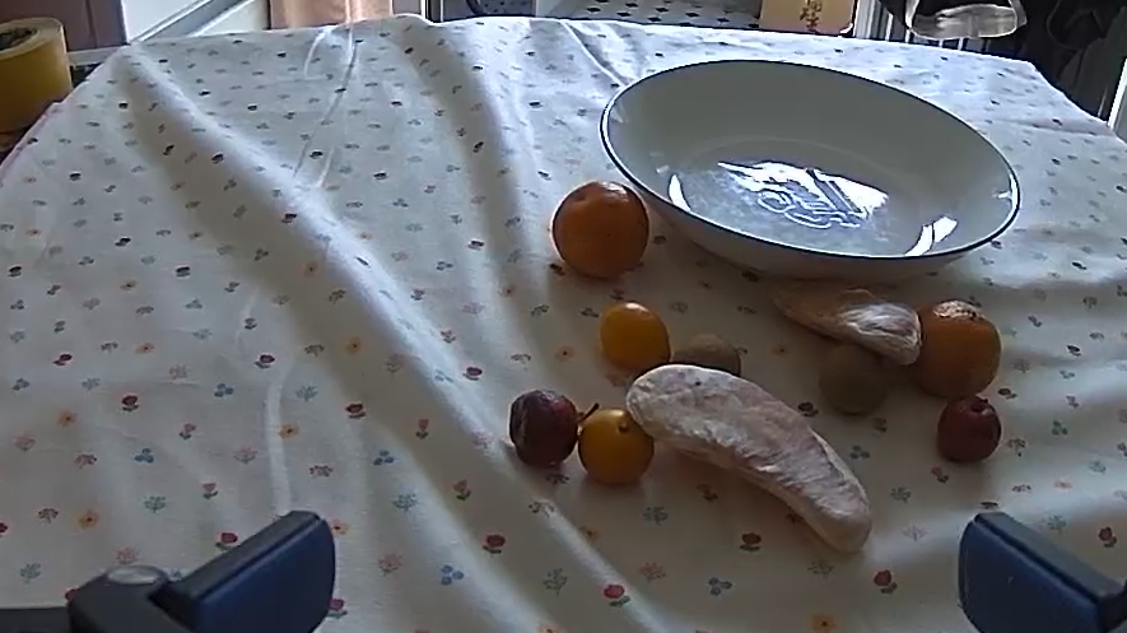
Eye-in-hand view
What is the camera-frame offset (left/right, up/down, forward/back) of the yellow tape roll at (x=8, y=68) relative to the large orange at (x=601, y=223)? [inches]
14.7 inches left, 4.3 inches up, 3.1 inches forward.

Is the width of the large orange at (x=601, y=223) greater than 3 inches? Return a boolean.
False

which direction does the flower-dotted white cloth at (x=262, y=275) need to be dragged to reach the large orange at (x=601, y=223), right or left?
Right.

